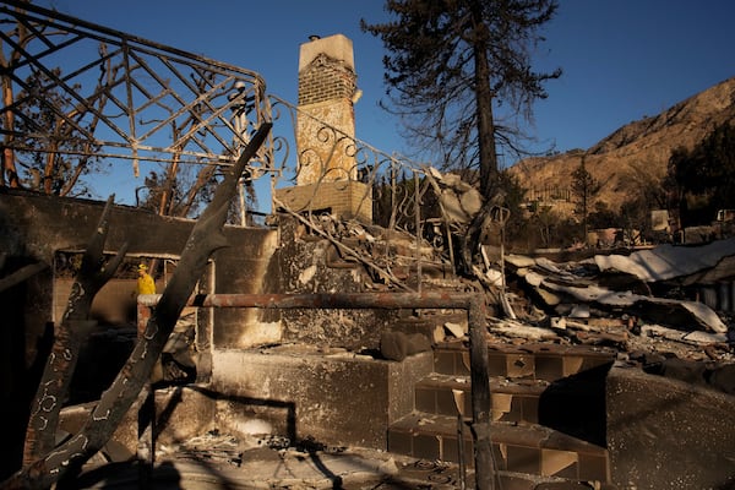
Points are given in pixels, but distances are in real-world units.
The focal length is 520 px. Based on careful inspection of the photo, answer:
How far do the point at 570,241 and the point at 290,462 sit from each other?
63.9 feet

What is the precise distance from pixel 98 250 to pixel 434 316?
16.6 ft

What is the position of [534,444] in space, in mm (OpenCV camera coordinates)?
(1401, 1667, 4344)

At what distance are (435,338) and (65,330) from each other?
15.7 feet

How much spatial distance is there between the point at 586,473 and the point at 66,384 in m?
3.92

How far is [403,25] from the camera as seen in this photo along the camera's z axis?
13.3 metres

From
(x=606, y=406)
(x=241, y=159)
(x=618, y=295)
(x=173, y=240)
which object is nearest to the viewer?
(x=241, y=159)

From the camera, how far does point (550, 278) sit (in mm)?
8398

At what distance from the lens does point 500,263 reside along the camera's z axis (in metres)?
8.94

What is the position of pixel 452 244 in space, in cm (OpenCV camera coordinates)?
(145, -1, 884)

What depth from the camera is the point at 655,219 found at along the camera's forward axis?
1912cm

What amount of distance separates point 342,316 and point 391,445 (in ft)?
6.10

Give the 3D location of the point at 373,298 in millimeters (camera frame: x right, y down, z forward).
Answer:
(32, 305, 2965)

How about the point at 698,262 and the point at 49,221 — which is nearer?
the point at 49,221

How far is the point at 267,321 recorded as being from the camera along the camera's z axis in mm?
6832

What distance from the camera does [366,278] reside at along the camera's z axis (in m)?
6.55

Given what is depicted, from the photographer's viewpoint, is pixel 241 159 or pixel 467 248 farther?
pixel 467 248

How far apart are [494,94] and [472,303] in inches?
439

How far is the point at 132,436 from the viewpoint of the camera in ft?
16.9

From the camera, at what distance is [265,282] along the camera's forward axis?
22.5 ft

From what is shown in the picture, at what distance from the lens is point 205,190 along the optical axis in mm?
20203

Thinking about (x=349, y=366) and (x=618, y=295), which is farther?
(x=618, y=295)

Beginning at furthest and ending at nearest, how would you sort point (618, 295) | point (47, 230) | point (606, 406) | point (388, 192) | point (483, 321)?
1. point (388, 192)
2. point (618, 295)
3. point (47, 230)
4. point (606, 406)
5. point (483, 321)
